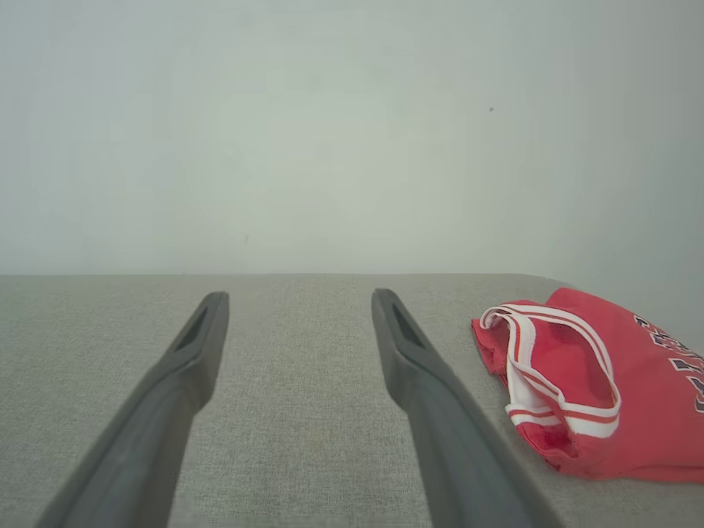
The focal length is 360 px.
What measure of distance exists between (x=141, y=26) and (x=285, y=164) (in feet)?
0.900

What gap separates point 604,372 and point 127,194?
2.164ft

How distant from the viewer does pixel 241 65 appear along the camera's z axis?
20.51 inches

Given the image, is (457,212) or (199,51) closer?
(199,51)

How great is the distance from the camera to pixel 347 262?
0.635 metres

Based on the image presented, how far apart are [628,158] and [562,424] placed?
547 millimetres

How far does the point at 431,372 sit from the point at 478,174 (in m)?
0.567

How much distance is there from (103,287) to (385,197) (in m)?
0.428

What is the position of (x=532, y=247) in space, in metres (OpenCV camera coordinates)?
(0.305, -0.027, 0.642)

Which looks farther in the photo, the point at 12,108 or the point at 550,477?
the point at 12,108

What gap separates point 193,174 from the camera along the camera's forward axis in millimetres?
567

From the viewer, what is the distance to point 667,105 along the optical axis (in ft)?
1.887

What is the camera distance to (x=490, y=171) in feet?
1.952

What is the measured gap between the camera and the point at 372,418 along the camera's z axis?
0.822ft

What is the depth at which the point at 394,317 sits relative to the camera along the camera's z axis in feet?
0.332

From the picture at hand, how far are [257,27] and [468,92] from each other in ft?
1.027

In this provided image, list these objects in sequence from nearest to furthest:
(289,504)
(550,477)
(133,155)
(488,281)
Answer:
(289,504)
(550,477)
(488,281)
(133,155)

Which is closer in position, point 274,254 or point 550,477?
point 550,477

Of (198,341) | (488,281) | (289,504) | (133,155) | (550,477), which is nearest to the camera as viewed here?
(198,341)

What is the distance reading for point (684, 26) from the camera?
53.9 cm

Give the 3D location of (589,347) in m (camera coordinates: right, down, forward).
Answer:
(0.174, 0.062, 0.274)

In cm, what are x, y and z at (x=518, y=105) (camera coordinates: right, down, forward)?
(24.2, -23.2, 56.4)

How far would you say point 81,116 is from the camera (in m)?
0.525
